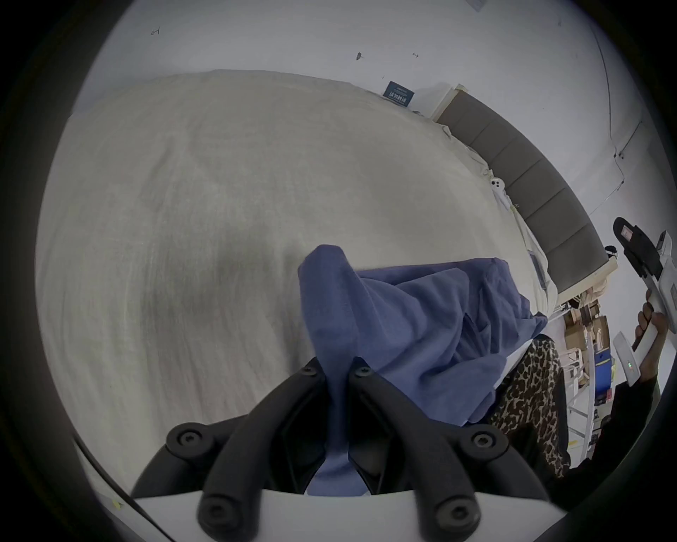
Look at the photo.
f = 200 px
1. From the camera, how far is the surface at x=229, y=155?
19.0 centimeters.
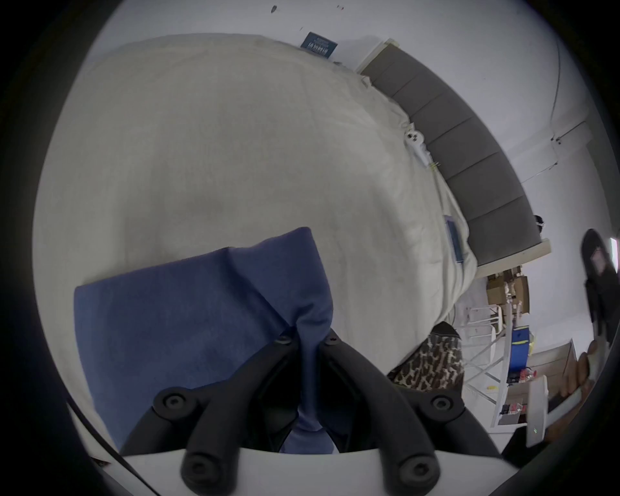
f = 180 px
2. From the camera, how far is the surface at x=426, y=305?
29.3 centimeters.
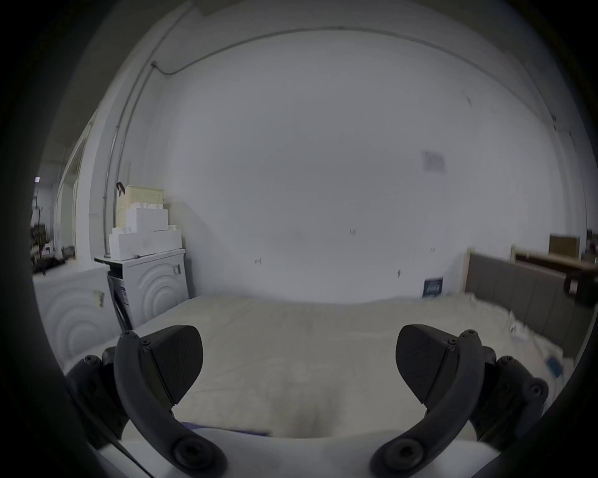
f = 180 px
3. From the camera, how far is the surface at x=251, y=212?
118.7 centimeters.
